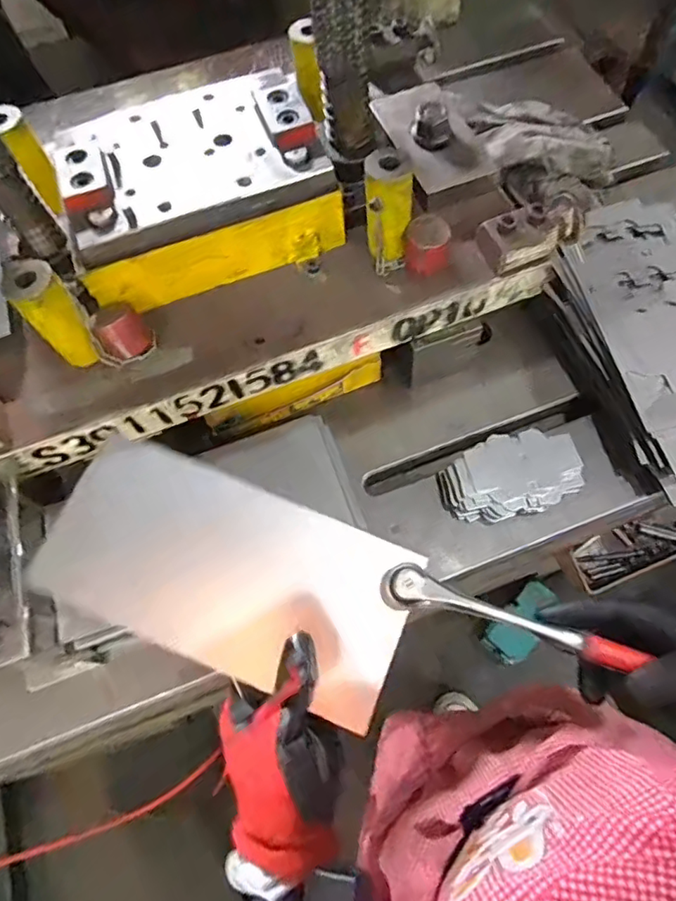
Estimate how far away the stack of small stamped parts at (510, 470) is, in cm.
54.4
